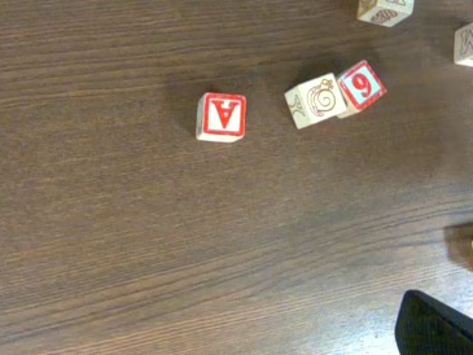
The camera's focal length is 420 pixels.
The red-edged block at (223,108) is approximately 1.3 inches in width.
